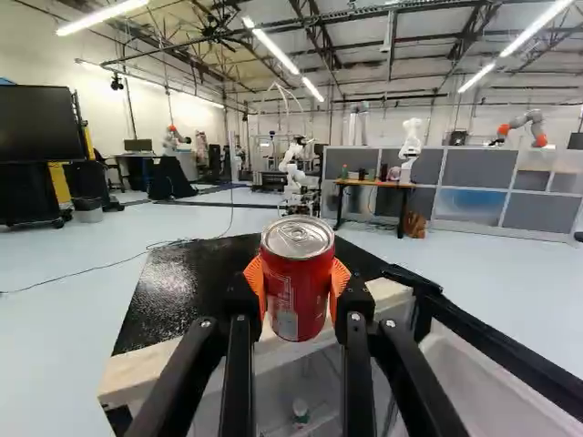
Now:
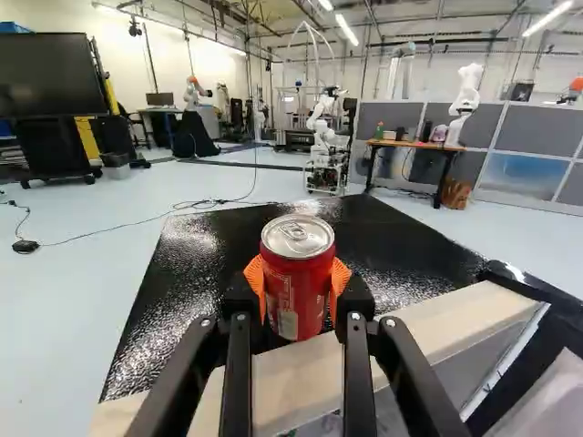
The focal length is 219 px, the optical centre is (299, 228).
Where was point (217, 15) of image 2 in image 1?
[196, 73]
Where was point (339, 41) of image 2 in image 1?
[307, 97]
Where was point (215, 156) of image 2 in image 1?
[192, 197]
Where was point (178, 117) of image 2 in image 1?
[156, 162]
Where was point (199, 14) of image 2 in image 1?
[180, 72]
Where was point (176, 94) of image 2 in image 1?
[154, 140]
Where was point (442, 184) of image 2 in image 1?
[402, 216]
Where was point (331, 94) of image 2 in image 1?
[299, 142]
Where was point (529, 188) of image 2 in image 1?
[477, 216]
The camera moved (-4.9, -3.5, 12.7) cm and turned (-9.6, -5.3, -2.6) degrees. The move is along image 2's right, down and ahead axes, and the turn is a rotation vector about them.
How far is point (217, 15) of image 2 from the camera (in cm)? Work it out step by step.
Match in image 1: (196, 73)
Lens distortion: too large to triangulate
Depth by eye ≈ 638.4 cm
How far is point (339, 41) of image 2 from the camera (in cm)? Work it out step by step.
Match in image 1: (307, 97)
Lens distortion: small
Corrected for the turn = (307, 97) rotated by (9.6, 5.3, 2.6) degrees = (338, 40)
Shift in x = 338 - 339 = -1 px, too small to triangulate
Depth by eye ≈ 675.7 cm
